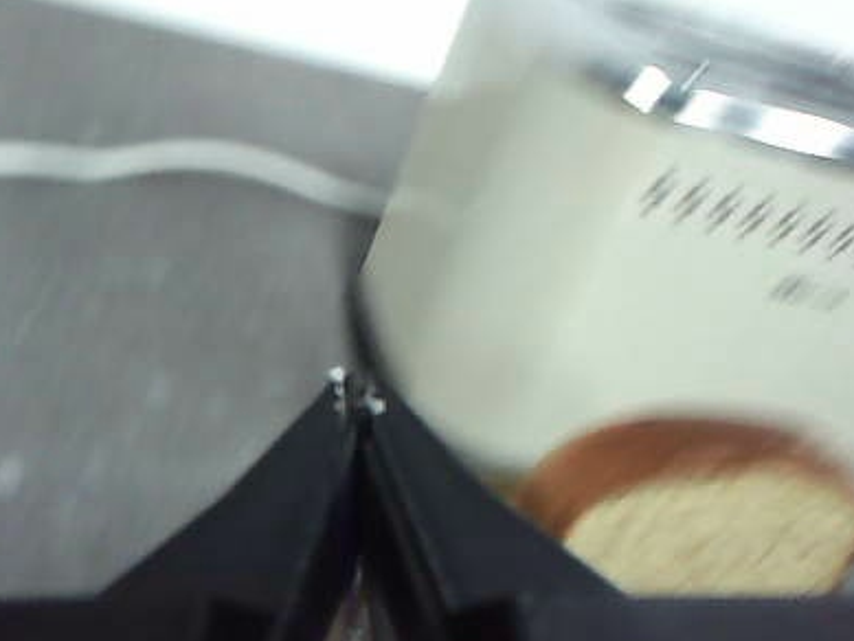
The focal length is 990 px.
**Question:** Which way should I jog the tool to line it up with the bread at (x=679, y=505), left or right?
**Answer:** Right

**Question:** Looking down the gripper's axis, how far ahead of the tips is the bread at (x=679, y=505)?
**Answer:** Approximately 67mm

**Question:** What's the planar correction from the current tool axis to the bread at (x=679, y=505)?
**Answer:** Right 70mm, down 66mm

